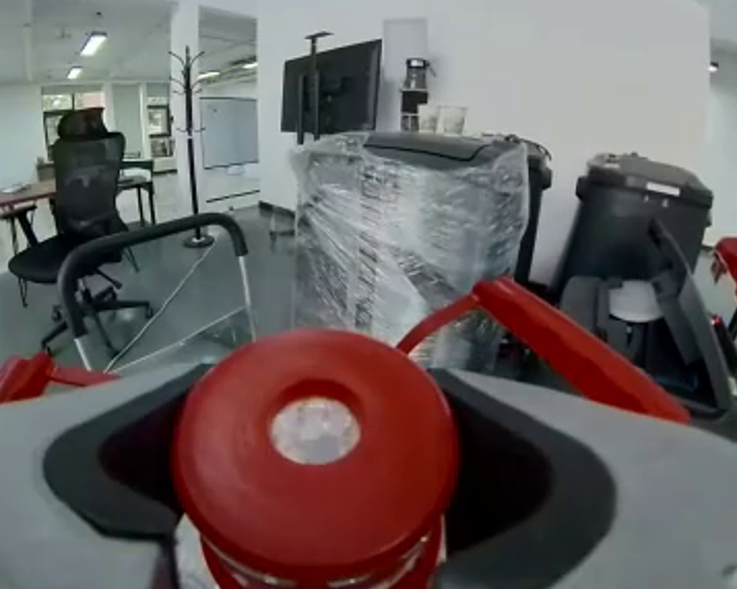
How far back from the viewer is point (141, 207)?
268.0 cm

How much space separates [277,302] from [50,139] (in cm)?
632.0

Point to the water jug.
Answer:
[314, 459]

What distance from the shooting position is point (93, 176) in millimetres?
1182

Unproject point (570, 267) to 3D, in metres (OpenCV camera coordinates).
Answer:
(0.900, -0.083, 1.302)

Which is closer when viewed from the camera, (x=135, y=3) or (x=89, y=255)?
(x=89, y=255)

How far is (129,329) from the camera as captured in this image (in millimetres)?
1466

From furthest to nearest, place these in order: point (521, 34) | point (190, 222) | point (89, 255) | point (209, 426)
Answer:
point (521, 34) → point (190, 222) → point (89, 255) → point (209, 426)

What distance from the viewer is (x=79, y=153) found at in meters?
1.123

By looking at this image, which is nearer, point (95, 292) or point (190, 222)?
point (190, 222)

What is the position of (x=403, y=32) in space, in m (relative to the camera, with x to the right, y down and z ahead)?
(0.270, -1.553, 1.471)

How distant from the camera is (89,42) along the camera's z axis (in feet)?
6.655

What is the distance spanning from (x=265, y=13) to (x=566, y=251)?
3.559m

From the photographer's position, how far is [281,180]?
3.217 m

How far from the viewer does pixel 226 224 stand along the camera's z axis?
0.797 meters

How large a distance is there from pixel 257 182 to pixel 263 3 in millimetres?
2342

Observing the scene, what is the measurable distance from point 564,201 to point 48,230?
455.0 centimetres

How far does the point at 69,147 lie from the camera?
3.590 ft
